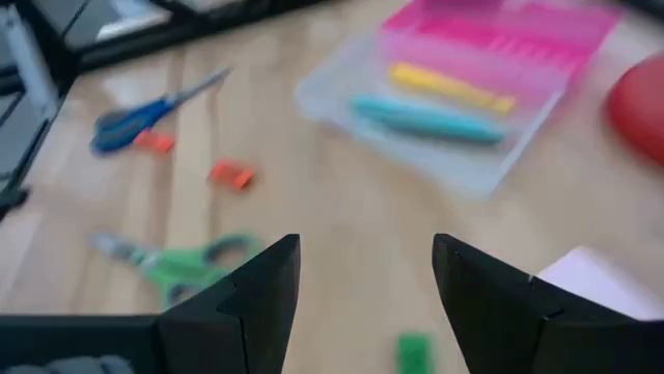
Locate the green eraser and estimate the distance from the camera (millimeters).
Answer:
[416, 352], 193 millimeters

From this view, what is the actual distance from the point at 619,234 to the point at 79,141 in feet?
1.792

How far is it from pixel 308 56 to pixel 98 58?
0.346 meters

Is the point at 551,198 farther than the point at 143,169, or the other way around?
the point at 143,169

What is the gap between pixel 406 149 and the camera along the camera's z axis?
11.94 inches

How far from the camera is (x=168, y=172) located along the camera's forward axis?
34.3 centimetres

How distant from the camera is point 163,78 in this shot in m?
0.472

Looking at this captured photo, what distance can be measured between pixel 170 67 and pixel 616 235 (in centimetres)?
54.9

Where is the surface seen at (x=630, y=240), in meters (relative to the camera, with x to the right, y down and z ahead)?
(0.195, 0.034, 0.218)

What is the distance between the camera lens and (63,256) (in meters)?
0.296

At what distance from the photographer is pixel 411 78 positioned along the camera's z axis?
35.0 centimetres

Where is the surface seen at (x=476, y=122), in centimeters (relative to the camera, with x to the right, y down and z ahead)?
(12.8, -5.9, 29.9)

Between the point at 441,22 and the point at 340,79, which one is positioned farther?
the point at 441,22

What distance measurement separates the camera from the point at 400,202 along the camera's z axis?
270mm

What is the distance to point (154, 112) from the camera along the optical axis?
1.319 feet

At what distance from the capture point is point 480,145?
0.287 m

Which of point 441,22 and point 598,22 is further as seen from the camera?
point 441,22

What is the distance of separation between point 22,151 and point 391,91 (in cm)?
45.9
